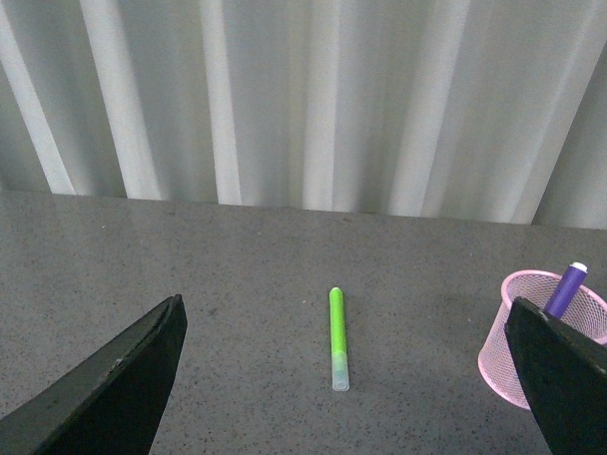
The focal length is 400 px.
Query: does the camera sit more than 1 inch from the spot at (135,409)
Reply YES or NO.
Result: YES
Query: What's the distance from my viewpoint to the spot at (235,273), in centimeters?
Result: 51.6 centimeters
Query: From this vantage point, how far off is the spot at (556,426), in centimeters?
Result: 8.2 centimeters
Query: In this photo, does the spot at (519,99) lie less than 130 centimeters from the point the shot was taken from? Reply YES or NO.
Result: YES
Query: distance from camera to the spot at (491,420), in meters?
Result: 0.351 meters
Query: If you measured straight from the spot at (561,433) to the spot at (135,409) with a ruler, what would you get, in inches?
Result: 3.4 inches
